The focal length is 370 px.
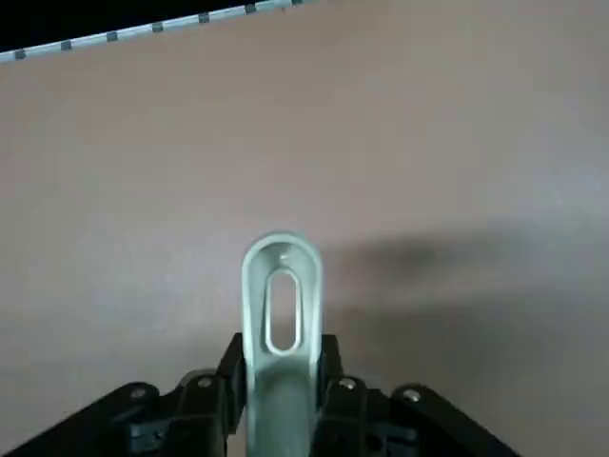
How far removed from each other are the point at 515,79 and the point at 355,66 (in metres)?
0.13

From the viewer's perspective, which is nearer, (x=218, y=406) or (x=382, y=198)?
(x=218, y=406)

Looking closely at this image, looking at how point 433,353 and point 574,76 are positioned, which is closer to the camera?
point 433,353

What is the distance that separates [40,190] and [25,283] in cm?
7.4

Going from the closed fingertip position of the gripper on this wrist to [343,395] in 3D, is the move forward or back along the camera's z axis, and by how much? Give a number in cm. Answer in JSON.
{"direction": "back", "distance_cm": 5.4}

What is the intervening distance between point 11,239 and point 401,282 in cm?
30.6

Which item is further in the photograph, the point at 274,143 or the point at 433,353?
the point at 274,143

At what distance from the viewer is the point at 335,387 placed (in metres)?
0.11

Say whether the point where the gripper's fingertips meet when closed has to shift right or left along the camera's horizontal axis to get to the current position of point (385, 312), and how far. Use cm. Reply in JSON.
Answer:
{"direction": "right", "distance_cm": 6.8}

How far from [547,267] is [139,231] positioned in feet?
1.04

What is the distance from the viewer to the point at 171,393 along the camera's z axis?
0.357 ft

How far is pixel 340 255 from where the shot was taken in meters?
0.28

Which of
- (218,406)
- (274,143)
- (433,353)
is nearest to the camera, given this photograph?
(218,406)

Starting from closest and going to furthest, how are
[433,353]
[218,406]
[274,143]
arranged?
[218,406], [433,353], [274,143]

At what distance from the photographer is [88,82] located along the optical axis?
30.3 centimetres

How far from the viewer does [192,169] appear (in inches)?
11.53

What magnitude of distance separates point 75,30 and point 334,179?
0.25 m

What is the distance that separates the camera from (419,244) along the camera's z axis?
0.28 meters

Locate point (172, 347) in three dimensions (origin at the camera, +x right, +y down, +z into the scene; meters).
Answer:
(-0.101, 0.086, 0.278)

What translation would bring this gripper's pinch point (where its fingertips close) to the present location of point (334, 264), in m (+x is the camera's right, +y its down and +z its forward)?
(0.030, -0.027, 0.127)

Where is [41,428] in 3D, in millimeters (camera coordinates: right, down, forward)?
(-197, 146, 273)

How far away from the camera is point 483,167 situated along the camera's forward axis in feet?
0.95

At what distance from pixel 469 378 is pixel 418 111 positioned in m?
0.21

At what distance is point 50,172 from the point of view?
294 mm

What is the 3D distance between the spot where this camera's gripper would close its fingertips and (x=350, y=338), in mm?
130

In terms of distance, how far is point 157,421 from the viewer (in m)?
0.08

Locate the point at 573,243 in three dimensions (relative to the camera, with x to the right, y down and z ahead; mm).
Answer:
(205, 7, 280)
